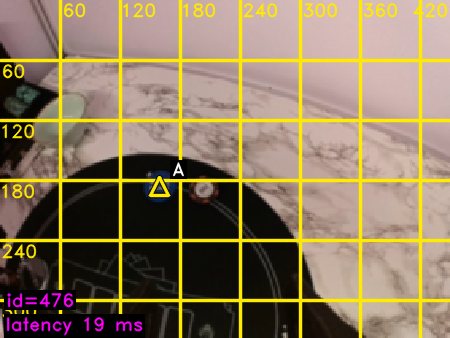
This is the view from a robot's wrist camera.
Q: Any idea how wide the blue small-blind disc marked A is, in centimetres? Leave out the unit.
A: 5.0
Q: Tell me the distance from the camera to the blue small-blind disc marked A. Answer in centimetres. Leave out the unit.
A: 34.8
